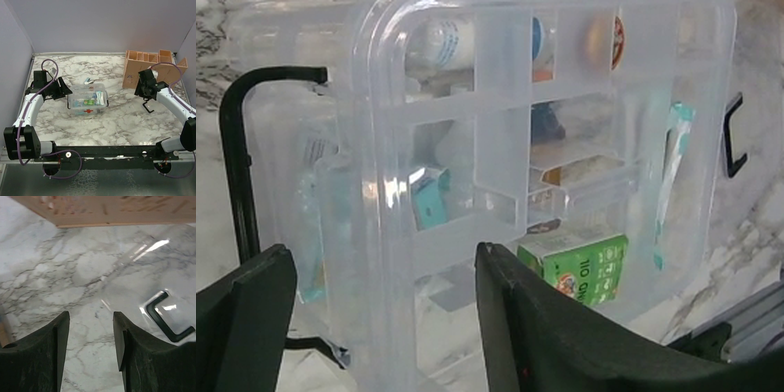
The arm's lateral step to align the jaws with the green box @ (580, 264) is 80 millimetres right.
The Euclidean distance from the gripper fingertips to the kit @ (515, 167) is 66 millimetres.
Along the tool axis, the green box @ (580, 264) sits beyond the tool tip by 41 millimetres.
